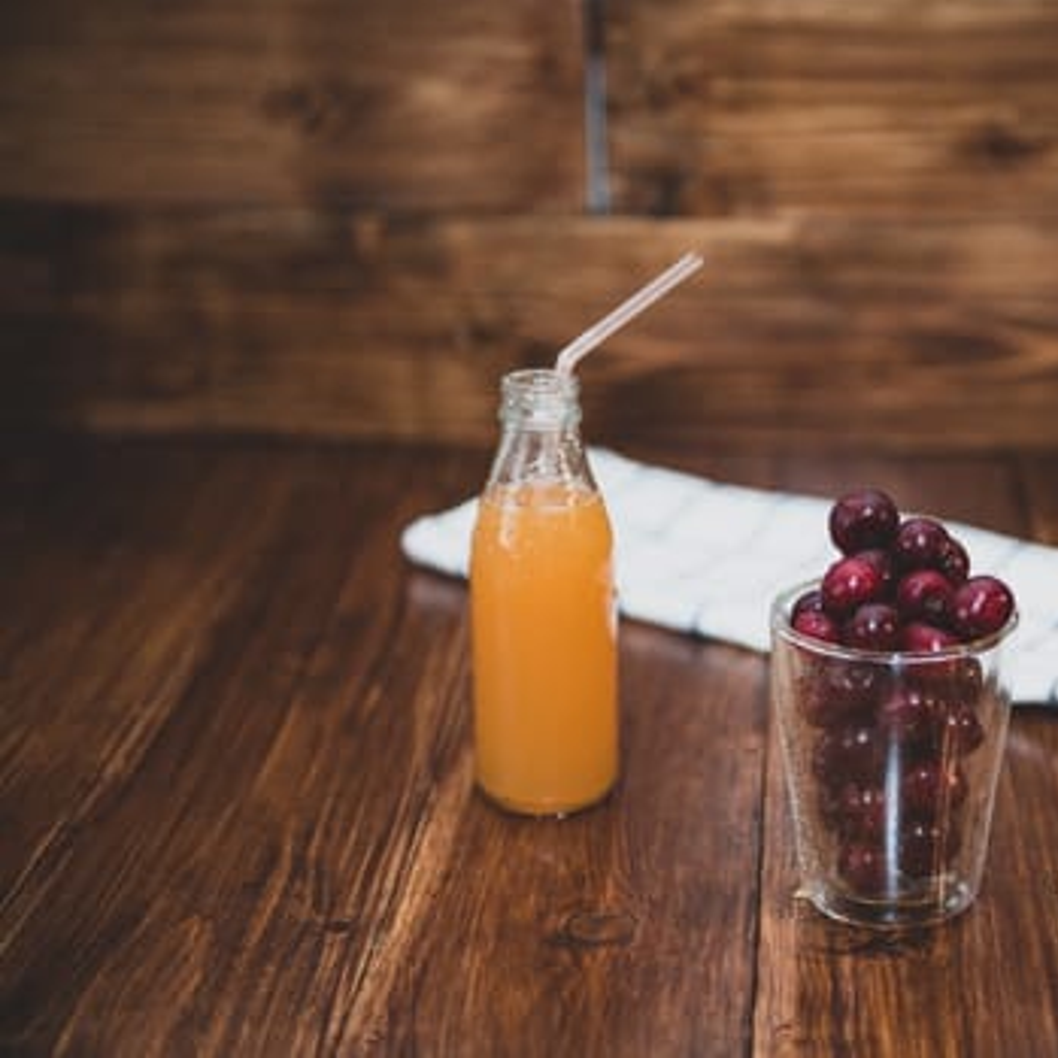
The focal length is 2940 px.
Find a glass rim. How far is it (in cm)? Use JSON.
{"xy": [871, 653], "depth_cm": 104.7}
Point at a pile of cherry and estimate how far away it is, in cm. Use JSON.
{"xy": [895, 692], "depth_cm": 104.8}
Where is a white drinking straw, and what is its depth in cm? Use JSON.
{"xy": [626, 310], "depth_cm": 110.5}
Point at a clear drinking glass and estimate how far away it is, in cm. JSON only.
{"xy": [889, 771], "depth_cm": 105.9}
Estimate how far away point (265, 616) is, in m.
1.36
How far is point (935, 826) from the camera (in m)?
1.07
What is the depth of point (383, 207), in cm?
163.4
